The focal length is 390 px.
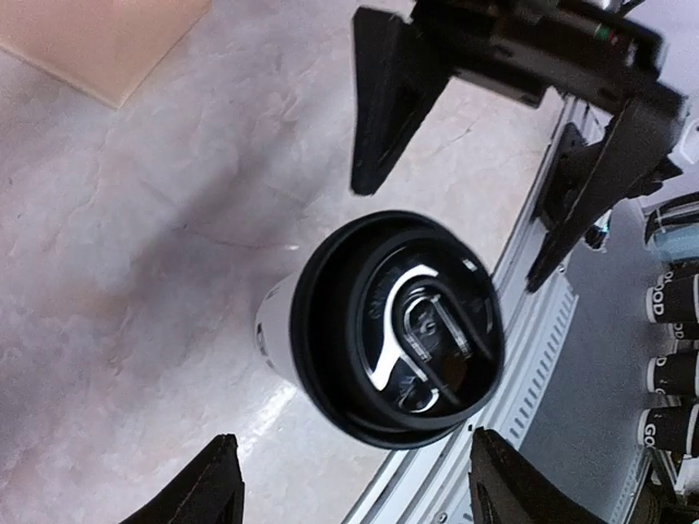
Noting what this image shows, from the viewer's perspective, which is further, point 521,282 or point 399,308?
point 521,282

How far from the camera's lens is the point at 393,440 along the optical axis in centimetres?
11.9

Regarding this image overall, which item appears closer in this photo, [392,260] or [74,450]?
[392,260]

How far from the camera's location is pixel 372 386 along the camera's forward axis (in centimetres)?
11.2

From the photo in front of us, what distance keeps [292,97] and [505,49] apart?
6.87 inches

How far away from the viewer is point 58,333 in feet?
0.535

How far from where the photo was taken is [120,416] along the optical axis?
173 millimetres

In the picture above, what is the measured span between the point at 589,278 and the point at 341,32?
391 mm

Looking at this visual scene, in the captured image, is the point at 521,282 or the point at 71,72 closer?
the point at 71,72

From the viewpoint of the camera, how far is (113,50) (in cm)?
19.4

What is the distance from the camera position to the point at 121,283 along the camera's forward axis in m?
0.185

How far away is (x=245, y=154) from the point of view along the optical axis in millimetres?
232

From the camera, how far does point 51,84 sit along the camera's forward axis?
0.172 m

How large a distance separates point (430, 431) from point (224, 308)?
13.8 cm

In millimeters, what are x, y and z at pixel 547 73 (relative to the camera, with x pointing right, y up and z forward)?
(68, 65, 110)

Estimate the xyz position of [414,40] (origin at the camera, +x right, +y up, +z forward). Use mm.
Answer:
(25, 88, 134)

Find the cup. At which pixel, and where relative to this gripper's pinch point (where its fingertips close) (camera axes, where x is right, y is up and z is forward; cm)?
(381, 328), offset (0.8, 3.0, 2.5)

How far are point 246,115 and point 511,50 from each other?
0.581 ft
